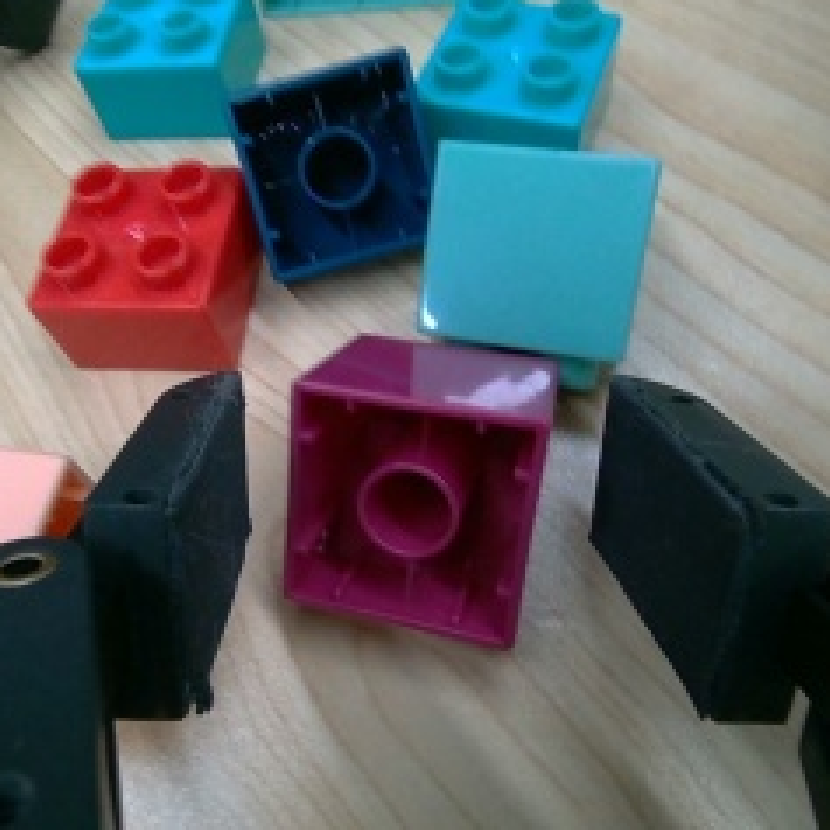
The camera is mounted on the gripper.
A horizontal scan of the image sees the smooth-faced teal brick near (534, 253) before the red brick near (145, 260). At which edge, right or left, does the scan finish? left
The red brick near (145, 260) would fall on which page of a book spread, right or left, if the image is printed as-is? left
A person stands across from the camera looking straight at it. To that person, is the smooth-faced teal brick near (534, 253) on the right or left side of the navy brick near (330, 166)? left
